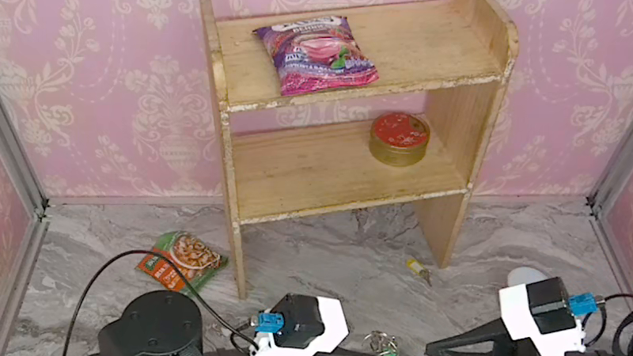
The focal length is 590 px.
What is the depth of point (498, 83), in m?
0.81
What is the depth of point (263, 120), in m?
1.13
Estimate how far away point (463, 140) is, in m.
0.93
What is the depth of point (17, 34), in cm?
99.1
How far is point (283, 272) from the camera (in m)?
1.12
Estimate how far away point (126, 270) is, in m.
1.12
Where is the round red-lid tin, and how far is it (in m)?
(399, 140), 0.980 m
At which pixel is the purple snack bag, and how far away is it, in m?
(320, 54), 0.772 m
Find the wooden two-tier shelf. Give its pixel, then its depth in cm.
(401, 106), 108.9 cm
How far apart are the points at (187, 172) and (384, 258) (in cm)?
44.1
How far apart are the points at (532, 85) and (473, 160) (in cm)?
26.8
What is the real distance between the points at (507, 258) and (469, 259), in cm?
7.3
